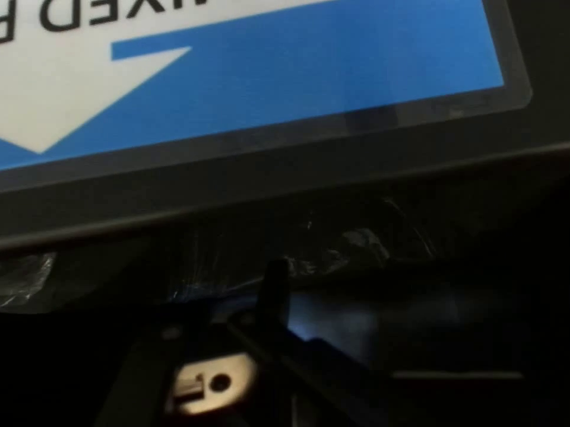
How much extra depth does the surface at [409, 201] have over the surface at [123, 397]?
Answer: roughly 418 millimetres
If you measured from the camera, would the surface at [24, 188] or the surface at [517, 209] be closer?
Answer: the surface at [24, 188]
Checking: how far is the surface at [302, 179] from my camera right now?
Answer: roughly 127 millimetres
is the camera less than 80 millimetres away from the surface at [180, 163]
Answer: no
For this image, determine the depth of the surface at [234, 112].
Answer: roughly 134 millimetres
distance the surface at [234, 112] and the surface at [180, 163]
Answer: roughly 22 millimetres
